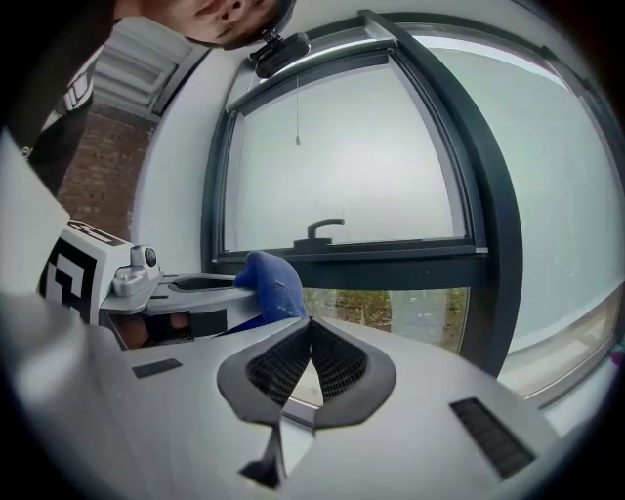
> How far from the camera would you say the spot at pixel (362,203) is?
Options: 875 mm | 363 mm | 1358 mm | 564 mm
363 mm
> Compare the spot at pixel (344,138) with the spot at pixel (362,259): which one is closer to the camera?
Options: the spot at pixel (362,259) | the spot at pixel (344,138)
the spot at pixel (362,259)
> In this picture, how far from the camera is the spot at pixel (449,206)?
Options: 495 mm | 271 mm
271 mm
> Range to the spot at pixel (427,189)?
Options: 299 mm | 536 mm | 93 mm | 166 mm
299 mm
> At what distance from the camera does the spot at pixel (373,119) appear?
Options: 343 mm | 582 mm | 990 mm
343 mm
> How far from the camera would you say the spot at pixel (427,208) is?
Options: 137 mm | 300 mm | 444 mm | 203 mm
300 mm
